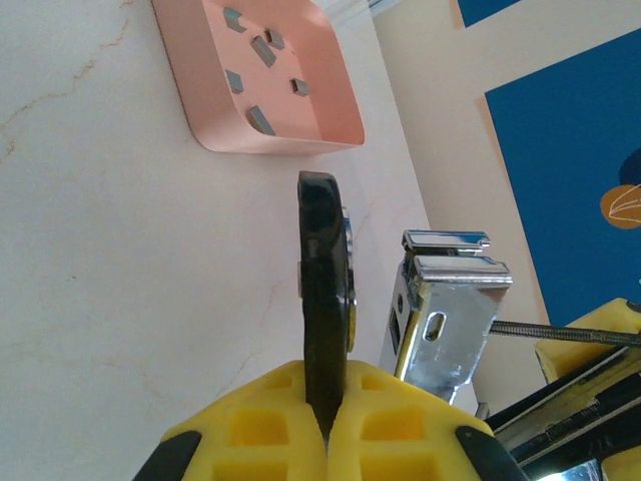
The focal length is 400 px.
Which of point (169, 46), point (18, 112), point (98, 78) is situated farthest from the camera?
point (169, 46)

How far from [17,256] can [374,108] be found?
0.471m

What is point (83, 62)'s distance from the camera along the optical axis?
0.633ft

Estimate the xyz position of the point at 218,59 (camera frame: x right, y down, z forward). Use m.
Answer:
(-0.056, -0.099, 0.214)

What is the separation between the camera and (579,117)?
564 millimetres

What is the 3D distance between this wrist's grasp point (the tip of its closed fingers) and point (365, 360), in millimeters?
269

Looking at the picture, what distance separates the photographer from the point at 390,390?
7.7 cm

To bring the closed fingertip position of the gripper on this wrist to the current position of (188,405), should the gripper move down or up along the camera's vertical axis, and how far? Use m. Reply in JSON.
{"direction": "down", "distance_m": 0.047}

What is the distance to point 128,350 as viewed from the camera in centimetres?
17.7

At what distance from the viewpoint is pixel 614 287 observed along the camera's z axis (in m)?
0.556

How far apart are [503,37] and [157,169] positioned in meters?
0.606

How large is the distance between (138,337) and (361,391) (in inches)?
5.57

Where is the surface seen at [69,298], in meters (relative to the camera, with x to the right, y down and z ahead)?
(-0.104, 0.024, 0.162)

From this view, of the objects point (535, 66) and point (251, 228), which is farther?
point (535, 66)

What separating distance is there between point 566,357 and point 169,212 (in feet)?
0.626

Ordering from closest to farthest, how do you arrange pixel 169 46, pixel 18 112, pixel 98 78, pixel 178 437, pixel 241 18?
pixel 178 437 < pixel 18 112 < pixel 98 78 < pixel 169 46 < pixel 241 18

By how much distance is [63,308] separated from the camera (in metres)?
0.159

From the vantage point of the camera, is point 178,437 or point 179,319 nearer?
point 178,437

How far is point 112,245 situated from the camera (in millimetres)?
183

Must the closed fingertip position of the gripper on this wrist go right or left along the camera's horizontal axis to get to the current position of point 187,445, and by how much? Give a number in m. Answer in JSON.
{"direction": "left", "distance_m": 0.022}

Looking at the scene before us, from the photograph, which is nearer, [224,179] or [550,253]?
[224,179]

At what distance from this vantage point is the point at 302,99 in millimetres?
369

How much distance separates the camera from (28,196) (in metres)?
0.158

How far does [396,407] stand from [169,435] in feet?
0.127

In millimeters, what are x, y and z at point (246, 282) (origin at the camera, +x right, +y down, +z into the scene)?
(-47, 27, 251)

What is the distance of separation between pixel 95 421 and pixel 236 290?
10.2 centimetres

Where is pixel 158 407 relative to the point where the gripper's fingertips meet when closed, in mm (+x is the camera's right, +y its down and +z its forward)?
(-77, 43, 88)
